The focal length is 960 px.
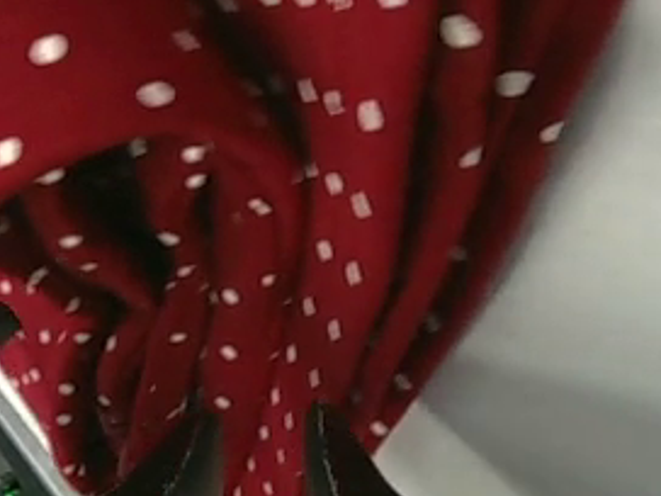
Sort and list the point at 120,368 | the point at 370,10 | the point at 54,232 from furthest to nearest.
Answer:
1. the point at 120,368
2. the point at 54,232
3. the point at 370,10

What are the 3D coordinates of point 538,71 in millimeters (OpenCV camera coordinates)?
(23, -19, 107)

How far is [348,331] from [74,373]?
87mm

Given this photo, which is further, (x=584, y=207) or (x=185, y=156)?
(x=185, y=156)

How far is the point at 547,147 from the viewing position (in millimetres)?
110

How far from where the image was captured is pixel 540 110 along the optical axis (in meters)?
0.109

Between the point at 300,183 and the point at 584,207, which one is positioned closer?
the point at 584,207

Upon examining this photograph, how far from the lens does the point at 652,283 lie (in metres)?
0.107

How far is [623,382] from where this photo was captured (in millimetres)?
117

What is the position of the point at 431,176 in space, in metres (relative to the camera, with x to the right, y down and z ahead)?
(0.012, -0.008, 0.116)

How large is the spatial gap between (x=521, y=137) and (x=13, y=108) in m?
0.064

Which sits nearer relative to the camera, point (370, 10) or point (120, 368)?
point (370, 10)

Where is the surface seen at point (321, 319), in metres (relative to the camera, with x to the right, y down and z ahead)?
(-0.001, 0.011, 0.147)

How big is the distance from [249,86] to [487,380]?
2.12 inches

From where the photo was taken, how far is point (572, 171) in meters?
0.112

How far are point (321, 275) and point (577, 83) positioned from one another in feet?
0.169

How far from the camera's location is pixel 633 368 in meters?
0.114

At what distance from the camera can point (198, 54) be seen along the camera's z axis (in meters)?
0.128

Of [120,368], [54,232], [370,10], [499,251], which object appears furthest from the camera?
[120,368]

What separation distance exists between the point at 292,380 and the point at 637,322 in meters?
0.070

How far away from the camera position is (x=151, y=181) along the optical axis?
149 mm

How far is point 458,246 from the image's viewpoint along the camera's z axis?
0.127 meters
